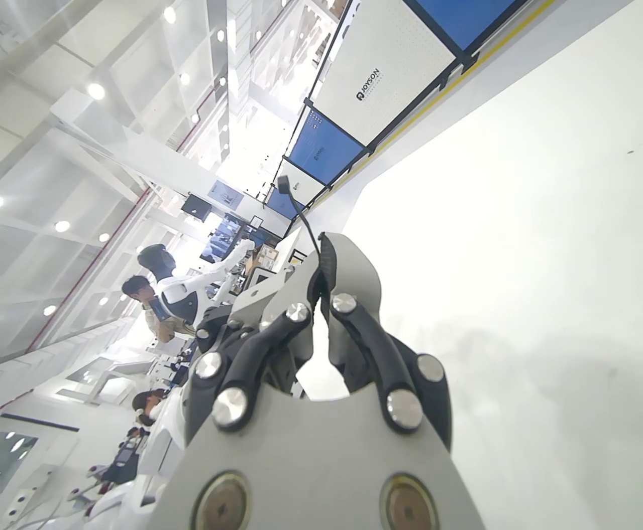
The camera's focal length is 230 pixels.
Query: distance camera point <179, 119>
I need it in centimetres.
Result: It's about 390.8 centimetres away.
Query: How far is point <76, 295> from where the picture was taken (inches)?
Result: 148.6 inches from the camera.
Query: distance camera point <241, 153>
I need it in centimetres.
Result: I'd estimate 500.6 centimetres.
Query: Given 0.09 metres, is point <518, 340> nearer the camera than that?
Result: No.
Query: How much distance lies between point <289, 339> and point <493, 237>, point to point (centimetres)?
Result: Looks like 26.4 centimetres.
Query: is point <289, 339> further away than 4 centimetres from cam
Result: Yes.
